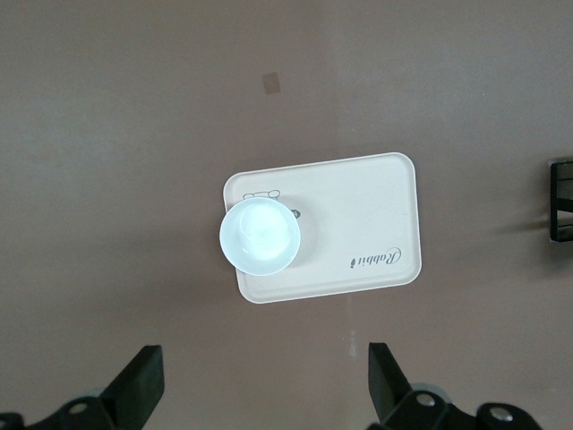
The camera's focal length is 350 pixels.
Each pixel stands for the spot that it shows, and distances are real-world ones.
the spot at pixel 446,283–the spot at pixel 384,179 distance: 21 centimeters
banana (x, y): Not in the image
depth of the spot at pixel 495,73: 53 centimeters
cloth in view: False
pixel of the white bowl: 260,236
farther target (the spot at pixel 140,406, the beige tray at 358,206): The beige tray at 358,206
